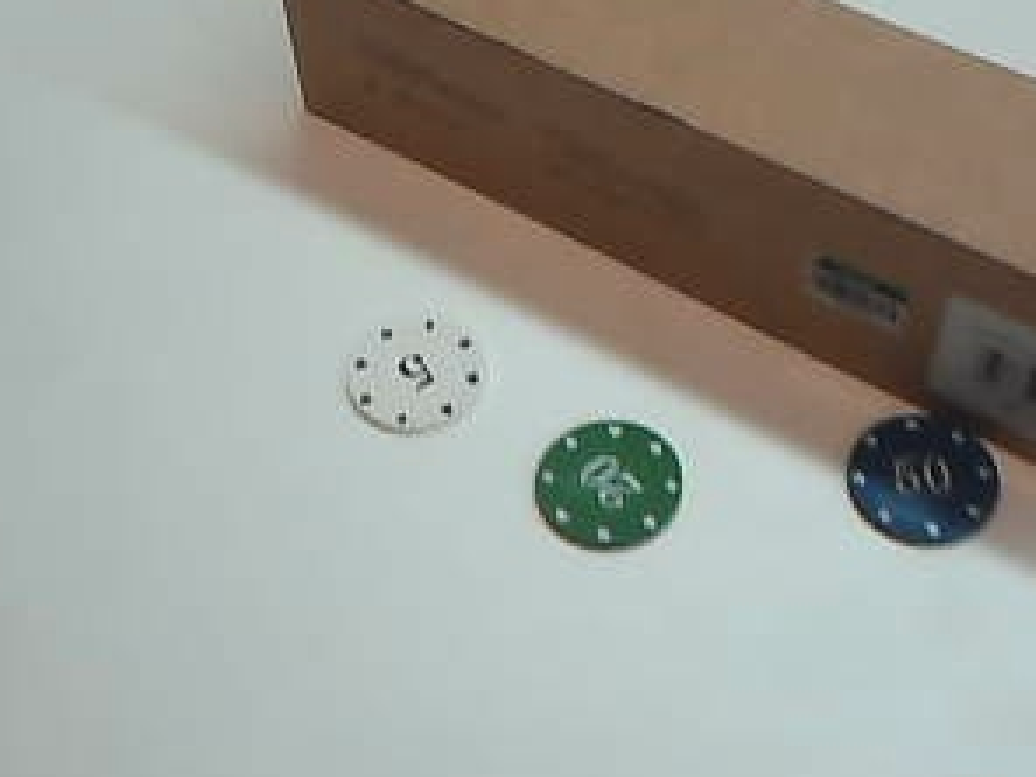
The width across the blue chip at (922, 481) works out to 3.8 centimeters.
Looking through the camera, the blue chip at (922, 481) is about 41.2 centimeters away.
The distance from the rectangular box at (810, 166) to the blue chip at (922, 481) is 8.8 centimeters.
